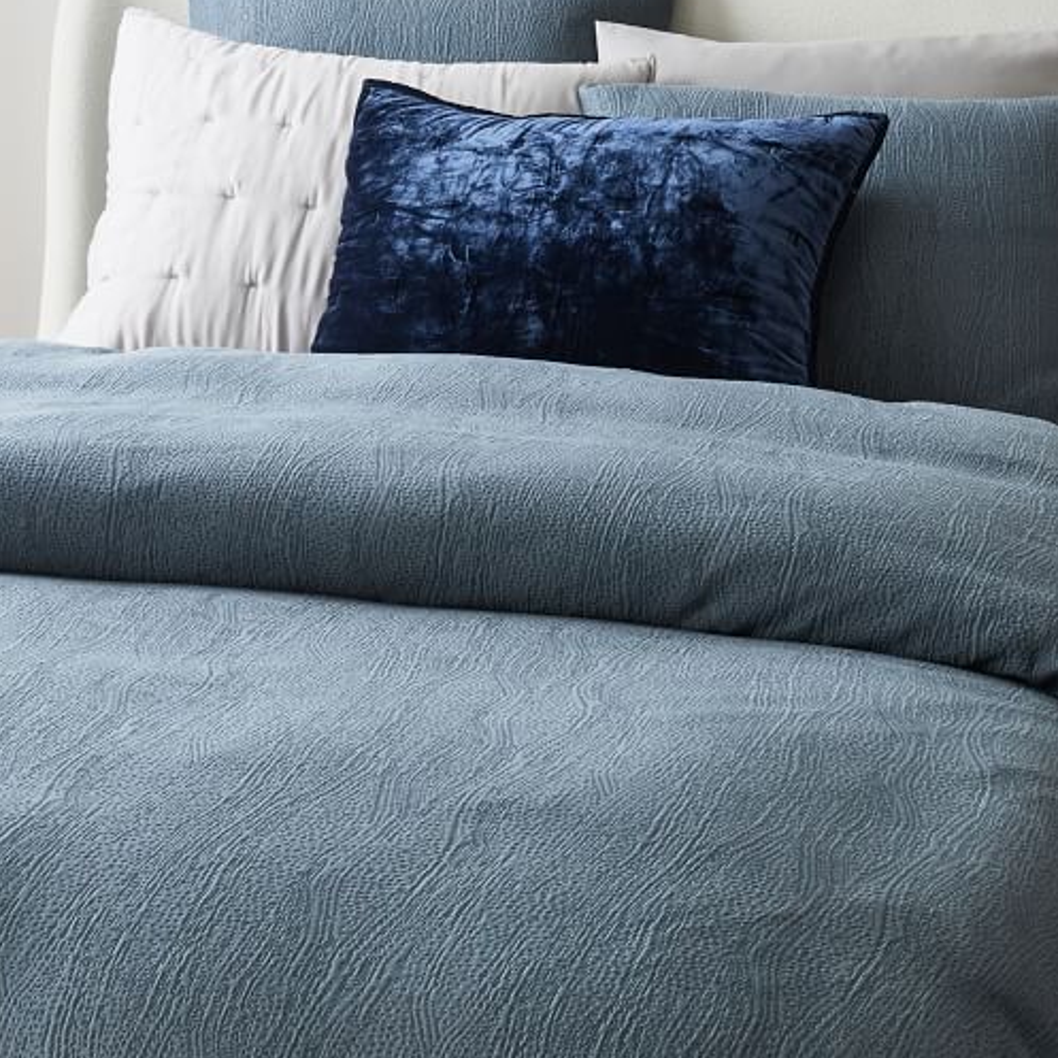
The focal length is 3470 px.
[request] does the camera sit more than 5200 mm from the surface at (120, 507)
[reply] no
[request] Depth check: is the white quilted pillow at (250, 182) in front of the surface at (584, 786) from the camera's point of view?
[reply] no
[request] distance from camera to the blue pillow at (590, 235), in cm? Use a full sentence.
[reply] The blue pillow at (590, 235) appears at a camera distance of 388.0 cm.
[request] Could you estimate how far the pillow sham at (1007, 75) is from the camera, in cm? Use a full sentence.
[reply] The camera sees the pillow sham at (1007, 75) at a depth of 425.0 cm.
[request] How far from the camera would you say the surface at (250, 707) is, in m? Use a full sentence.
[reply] The surface at (250, 707) has a depth from the camera of 2.905 m.
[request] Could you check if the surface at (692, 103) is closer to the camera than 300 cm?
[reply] no
